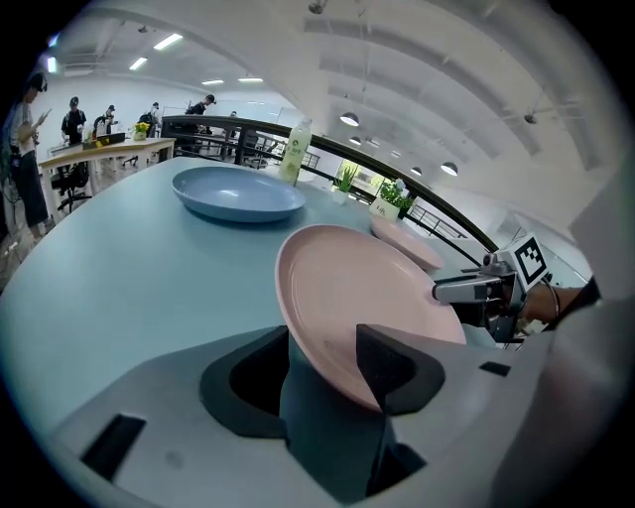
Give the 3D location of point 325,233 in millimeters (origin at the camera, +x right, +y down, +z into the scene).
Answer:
(7, -24, 176)

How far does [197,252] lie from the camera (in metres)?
0.135

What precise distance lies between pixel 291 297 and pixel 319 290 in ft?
0.097

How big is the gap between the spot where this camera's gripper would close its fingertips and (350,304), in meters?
0.038

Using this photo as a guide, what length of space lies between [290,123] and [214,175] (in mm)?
6022

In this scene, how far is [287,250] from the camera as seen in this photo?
13.3cm

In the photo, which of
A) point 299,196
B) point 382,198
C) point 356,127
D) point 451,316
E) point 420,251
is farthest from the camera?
point 356,127

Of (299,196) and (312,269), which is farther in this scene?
(299,196)

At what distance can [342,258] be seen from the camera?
0.177 metres

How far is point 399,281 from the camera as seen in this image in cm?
18.5

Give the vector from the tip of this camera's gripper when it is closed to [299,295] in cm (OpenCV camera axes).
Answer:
(-2.5, -1.8, 1.3)

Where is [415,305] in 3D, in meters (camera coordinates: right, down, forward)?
(0.116, 0.063, 0.160)

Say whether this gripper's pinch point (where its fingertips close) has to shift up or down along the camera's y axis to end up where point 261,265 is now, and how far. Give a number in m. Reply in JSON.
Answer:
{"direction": "up", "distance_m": 0.041}

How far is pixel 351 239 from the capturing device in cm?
19.8

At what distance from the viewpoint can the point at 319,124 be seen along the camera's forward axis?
4.788m

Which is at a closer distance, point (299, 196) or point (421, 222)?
point (299, 196)

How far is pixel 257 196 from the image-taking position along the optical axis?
306mm

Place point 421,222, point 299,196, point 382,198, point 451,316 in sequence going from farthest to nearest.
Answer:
point 421,222, point 382,198, point 299,196, point 451,316

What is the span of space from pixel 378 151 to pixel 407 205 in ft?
21.084

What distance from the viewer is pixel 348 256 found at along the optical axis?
7.23 inches

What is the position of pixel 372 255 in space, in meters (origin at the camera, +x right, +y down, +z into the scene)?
(0.074, 0.002, 0.204)

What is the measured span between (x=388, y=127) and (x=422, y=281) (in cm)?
628.2

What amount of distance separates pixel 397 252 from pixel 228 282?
0.218 metres

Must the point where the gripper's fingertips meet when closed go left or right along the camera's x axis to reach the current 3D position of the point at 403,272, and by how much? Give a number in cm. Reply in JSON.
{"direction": "right", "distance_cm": 11.1}

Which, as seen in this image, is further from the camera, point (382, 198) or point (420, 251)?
point (382, 198)

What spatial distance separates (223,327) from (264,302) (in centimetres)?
4.0

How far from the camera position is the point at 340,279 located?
15.5 centimetres
